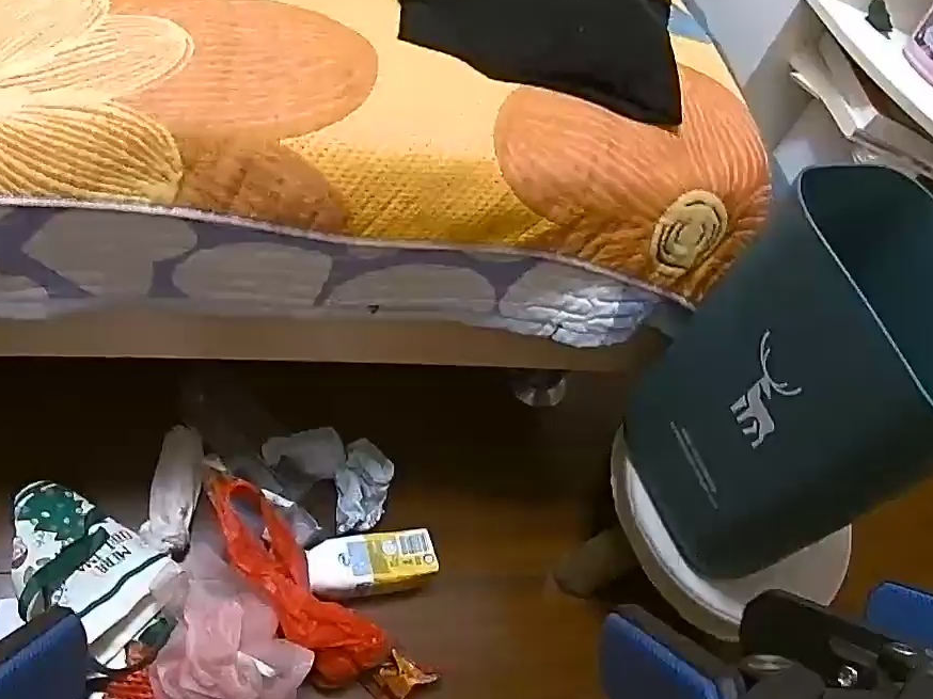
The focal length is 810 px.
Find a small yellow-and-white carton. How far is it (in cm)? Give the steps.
Location: (376, 561)
Endpoints: (307, 571), (437, 557)
Size in pixels = sqrt((437 - 307)**2 + (571 - 557)**2) = 131 px
True size ~ 12.0 cm
Depth = focal length * true size / size in pixels = 810 * 12.0 / 131 = 74.2 cm
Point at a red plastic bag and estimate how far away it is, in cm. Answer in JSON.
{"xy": [296, 577], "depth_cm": 68.0}
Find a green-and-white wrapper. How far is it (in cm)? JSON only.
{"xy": [82, 556], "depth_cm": 65.2}
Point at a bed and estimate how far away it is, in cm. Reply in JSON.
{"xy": [141, 108], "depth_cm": 45.3}
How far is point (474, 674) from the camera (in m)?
0.73
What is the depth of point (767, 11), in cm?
87.3
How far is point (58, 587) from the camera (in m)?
0.63
